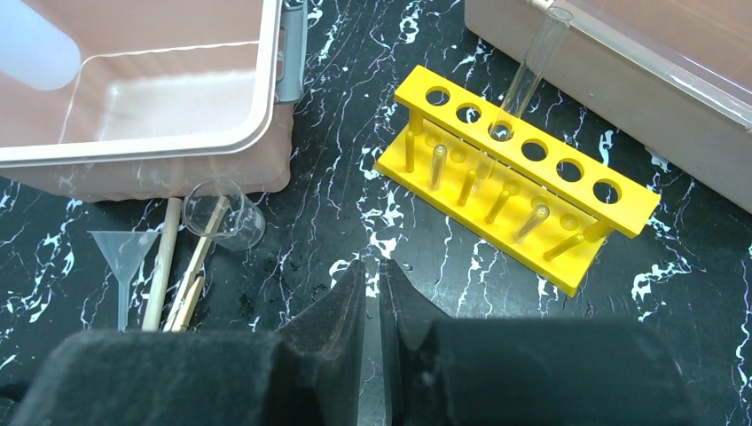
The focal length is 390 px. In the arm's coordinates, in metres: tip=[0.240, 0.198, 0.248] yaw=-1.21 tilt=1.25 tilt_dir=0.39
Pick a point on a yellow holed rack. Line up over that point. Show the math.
Yellow holed rack: at (553, 160)
Where the gripper would land: (392, 325)
Error right in the image ≈ 0.141 m
Error up in the image ≈ 0.116 m
Image right, in the arm's axes = (cos(yaw), sin(yaw)) = (cos(-1.21), sin(-1.21)) = (0.353, -0.936)
Image up, in the arm's axes = (-sin(yaw), cos(yaw)) = (0.936, 0.353)
Move = error right × image right + error up × image up = 0.141 × (0.353, -0.936) + 0.116 × (0.936, 0.353) = (0.158, -0.091) m
New position = tip + move = (0.240, 0.198) + (0.158, -0.091) = (0.398, 0.107) m
Distance to move = √(0.158² + (-0.091)²) = 0.182 m
Lined up already (within 0.02 m)? 0.182 ≥ 0.02, so no
